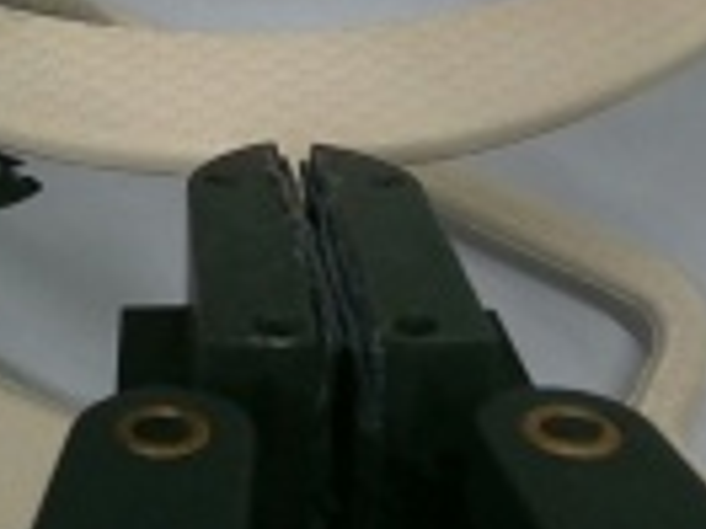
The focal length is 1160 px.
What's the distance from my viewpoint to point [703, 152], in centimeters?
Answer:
Point [703, 152] sits 16.0 centimeters from the camera.
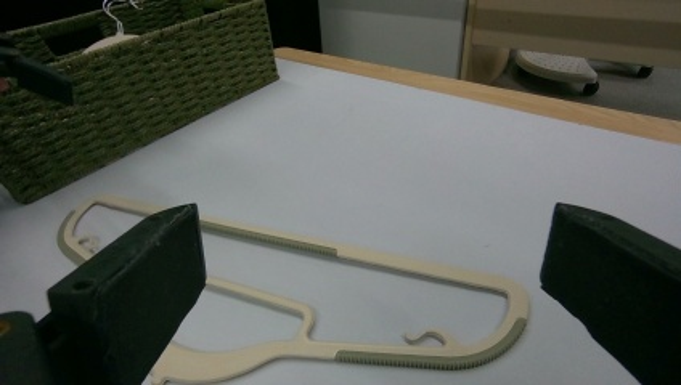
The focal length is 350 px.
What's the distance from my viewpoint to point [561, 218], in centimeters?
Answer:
Point [561, 218] sits 8.4 centimeters from the camera.
